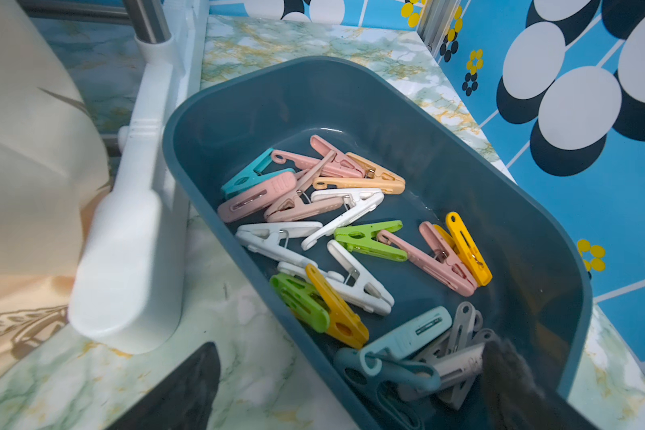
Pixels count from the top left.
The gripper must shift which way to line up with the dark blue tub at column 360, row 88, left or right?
Right, that's it.
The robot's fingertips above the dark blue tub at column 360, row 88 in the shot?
No.
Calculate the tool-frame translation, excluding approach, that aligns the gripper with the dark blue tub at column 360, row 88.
Move the gripper 12 millimetres right and 66 millimetres up.
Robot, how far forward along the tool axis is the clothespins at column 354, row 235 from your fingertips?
Around 109 millimetres forward.
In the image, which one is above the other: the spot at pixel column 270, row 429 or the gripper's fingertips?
The gripper's fingertips appear above the spot at pixel column 270, row 429 in the image.
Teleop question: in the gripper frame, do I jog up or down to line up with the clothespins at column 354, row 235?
In the gripper's own frame, pointing straight at the clothespins at column 354, row 235 requires the gripper to move down.
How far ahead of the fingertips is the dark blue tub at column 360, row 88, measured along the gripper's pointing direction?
Roughly 194 millimetres.
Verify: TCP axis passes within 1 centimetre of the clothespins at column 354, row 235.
no
